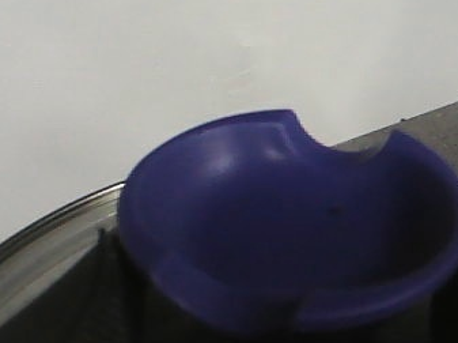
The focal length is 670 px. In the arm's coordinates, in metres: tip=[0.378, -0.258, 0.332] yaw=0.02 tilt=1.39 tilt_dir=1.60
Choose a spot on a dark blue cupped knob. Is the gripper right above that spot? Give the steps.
Dark blue cupped knob: pixel (294, 226)
Where the gripper would land: (292, 275)
Offset right in the image ≈ 0.001 m
Offset up in the image ≈ 0.005 m
Image right, in the arm's axes = (cos(yaw), sin(yaw)) = (cos(0.02), sin(0.02)) = (1.000, 0.020)
Image up, in the arm's axes = (-sin(yaw), cos(yaw)) = (-0.020, 1.000)
Move = offset right * image right + offset up * image up = 0.001 * (1.000, 0.020) + 0.005 * (-0.020, 1.000) = (0.001, 0.005) m
Goal = tip + move = (0.378, -0.258) + (0.001, 0.005) = (0.379, -0.253) m
Distance to move = sqrt(0.001^2 + 0.005^2) = 0.005 m
Lined up (within 0.02 m)? 0.005 < 0.02, so yes
